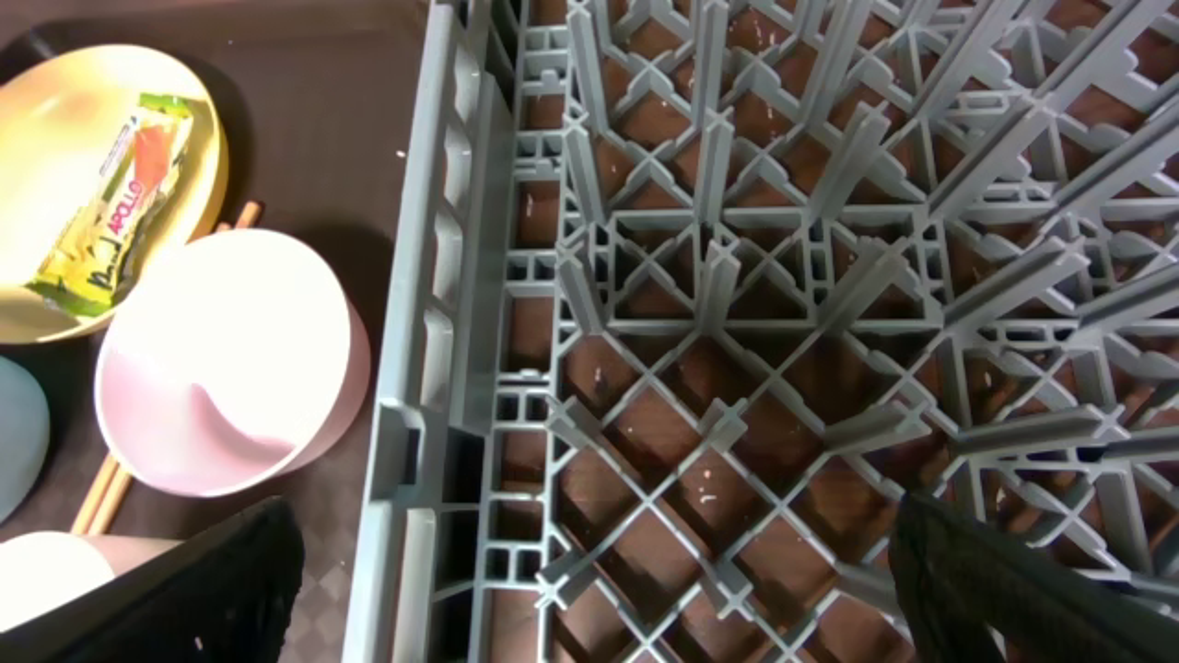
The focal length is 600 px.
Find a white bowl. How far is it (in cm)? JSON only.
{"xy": [231, 360], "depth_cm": 30.0}
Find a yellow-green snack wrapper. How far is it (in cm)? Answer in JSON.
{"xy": [116, 205], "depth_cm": 32.8}
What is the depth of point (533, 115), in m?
0.320
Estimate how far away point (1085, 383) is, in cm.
24.9
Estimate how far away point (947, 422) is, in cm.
24.8
